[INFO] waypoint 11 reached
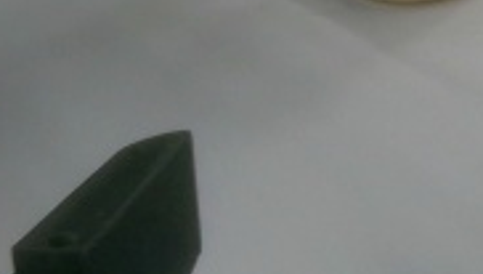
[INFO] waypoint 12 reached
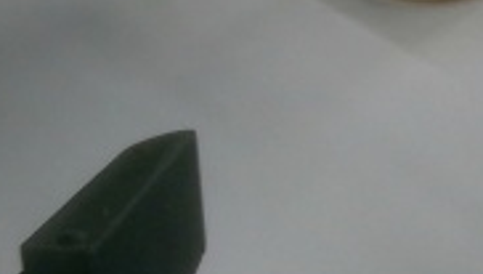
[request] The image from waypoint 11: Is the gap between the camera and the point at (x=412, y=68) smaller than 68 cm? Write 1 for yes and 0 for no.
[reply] 1
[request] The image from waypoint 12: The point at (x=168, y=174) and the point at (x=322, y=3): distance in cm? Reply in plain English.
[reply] Straight-line distance, the point at (x=168, y=174) to the point at (x=322, y=3): 26.1 cm.
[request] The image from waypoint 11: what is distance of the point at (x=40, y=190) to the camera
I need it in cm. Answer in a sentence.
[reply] In camera coordinates, the point at (x=40, y=190) has a depth of 28.3 cm.
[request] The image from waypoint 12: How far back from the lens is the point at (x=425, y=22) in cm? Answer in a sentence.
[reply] Along the camera's viewing axis, the point at (x=425, y=22) is 29.7 cm out.
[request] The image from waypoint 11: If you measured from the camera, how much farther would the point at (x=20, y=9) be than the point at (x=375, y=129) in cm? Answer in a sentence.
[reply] Relative to the point at (x=375, y=129), the point at (x=20, y=9) is further back by 15.8 cm.
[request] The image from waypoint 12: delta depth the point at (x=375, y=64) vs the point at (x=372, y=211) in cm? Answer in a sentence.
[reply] The extra depth of the point at (x=375, y=64) over the point at (x=372, y=211) is 6.0 cm.
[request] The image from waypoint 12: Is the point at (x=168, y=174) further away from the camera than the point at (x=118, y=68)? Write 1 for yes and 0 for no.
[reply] 0
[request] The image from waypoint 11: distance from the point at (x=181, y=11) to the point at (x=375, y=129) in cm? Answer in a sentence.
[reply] The Euclidean distance from the point at (x=181, y=11) to the point at (x=375, y=129) measures 16.1 cm.
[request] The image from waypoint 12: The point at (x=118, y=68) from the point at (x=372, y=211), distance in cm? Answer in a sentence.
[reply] Measured point to point, the point at (x=118, y=68) and the point at (x=372, y=211) are 17.7 cm apart.
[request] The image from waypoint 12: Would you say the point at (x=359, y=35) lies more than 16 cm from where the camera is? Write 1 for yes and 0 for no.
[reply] 1
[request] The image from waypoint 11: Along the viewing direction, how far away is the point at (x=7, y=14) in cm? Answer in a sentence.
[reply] From the lens, the point at (x=7, y=14) is about 40.9 cm away.
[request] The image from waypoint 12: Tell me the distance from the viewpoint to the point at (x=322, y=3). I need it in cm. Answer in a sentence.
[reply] Judging by eye, the point at (x=322, y=3) is 33.3 cm from the camera.
